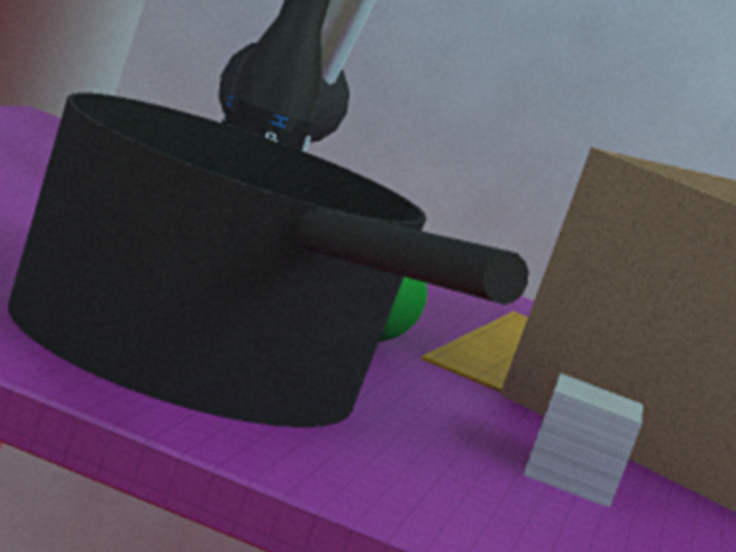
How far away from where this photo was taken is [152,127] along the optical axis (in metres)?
0.938

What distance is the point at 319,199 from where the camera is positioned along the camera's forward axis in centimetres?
95.7

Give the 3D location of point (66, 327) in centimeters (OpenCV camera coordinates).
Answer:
(-14.8, 2.5, 80.3)

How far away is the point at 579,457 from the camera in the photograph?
870mm

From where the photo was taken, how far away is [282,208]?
774 millimetres

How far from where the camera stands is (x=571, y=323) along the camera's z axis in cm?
100.3

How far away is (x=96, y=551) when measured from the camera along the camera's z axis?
1809 mm

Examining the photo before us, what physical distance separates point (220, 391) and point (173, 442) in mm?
60

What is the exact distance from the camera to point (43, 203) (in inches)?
32.77

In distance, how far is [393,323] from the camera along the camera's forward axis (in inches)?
40.64

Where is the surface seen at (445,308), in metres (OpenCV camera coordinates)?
(0.061, 0.025, 1.260)

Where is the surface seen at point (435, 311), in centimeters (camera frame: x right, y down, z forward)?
(5.2, 2.8, 123.2)

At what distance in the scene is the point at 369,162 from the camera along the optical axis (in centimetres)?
168.8
